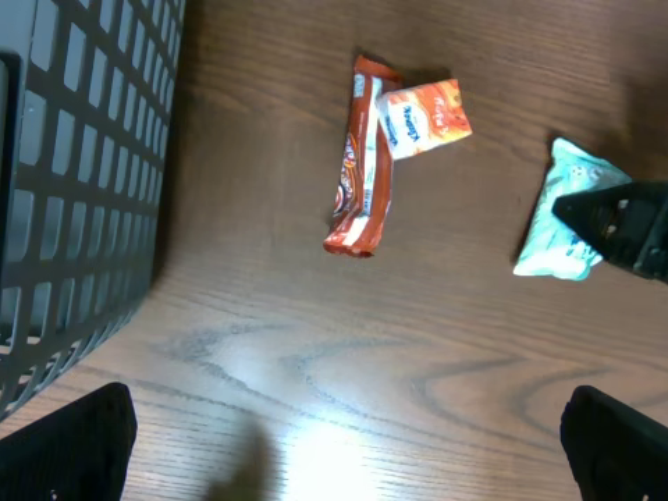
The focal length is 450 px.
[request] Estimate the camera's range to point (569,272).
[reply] 40.3 cm.
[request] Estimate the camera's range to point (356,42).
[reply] 40.8 cm.
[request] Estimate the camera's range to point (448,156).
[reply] 41.2 cm.
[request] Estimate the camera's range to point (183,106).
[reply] 40.2 cm.
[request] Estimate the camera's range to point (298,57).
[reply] 40.6 cm.
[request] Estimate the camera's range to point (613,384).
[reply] 41.8 cm.
